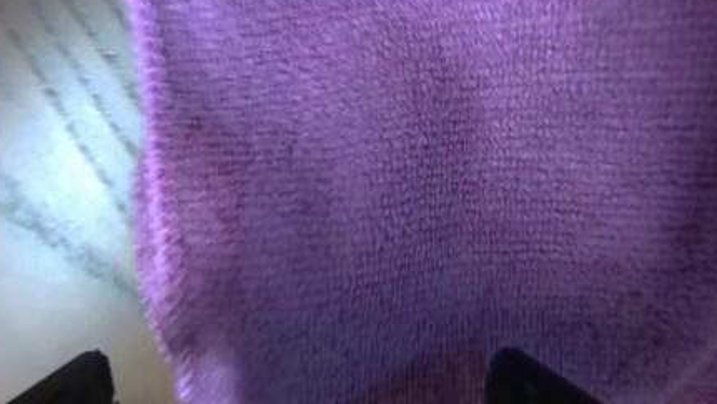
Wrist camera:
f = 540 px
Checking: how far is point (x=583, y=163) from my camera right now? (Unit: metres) The depth is 0.108m.
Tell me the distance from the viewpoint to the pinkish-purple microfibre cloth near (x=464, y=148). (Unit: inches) I'd say 4.2in.
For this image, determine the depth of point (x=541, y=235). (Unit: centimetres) Maybe 11.1cm.
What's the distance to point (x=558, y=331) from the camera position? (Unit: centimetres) Roughly 11.7cm.
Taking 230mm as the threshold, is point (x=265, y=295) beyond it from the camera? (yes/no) No
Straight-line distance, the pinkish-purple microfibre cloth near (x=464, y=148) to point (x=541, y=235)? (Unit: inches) That's roughly 0.9in.
